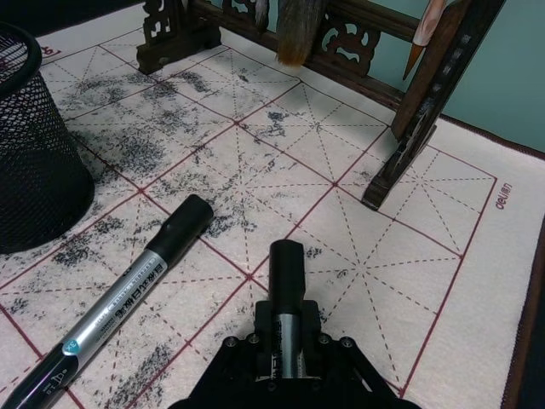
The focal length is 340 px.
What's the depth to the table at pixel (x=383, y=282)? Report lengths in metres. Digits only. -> 0.207
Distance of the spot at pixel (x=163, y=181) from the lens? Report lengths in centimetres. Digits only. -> 24.4
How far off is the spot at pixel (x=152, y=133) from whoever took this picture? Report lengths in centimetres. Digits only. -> 27.5
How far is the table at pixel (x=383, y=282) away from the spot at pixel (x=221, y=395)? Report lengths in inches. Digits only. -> 5.2
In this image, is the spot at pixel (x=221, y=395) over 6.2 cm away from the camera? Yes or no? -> yes
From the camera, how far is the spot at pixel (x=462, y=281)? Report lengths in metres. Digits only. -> 0.211
